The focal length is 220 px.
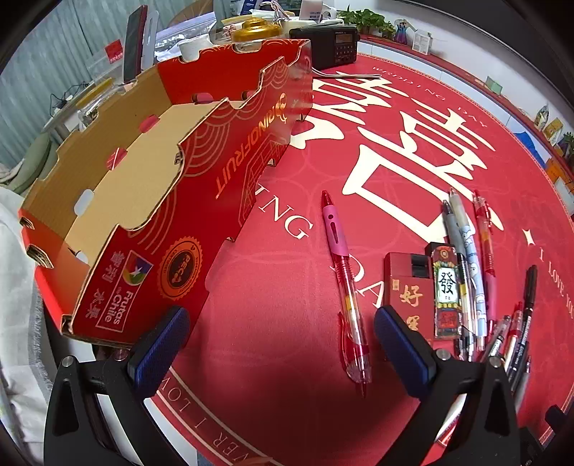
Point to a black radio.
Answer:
(330, 47)

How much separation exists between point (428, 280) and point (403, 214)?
58mm

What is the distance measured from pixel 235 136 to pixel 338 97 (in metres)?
0.216

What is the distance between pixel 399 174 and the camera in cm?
17.1

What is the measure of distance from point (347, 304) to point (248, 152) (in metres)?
0.112

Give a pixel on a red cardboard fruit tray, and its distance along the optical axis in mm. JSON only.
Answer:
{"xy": [201, 200], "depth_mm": 103}

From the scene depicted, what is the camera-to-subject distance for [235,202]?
138 mm

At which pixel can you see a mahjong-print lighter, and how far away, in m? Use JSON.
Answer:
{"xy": [445, 290], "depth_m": 0.112}

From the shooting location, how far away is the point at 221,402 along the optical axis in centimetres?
10.7

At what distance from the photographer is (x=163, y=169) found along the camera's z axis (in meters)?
0.205

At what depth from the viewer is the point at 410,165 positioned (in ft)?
0.575

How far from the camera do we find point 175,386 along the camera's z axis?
0.112 meters

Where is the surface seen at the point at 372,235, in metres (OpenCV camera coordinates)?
(0.065, -0.007, 0.147)

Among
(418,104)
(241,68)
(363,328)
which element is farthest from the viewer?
(418,104)

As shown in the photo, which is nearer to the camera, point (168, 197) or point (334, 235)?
point (168, 197)

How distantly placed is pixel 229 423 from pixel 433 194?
236 mm

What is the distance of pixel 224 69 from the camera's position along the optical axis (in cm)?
21.2

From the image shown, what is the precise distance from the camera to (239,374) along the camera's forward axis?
0.115 metres

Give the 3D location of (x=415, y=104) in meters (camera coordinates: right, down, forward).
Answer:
(0.200, -0.207, 0.232)

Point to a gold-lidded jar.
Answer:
(254, 30)

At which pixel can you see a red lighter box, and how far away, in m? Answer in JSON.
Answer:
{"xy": [407, 286], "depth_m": 0.118}

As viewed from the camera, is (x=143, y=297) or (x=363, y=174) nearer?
(x=143, y=297)
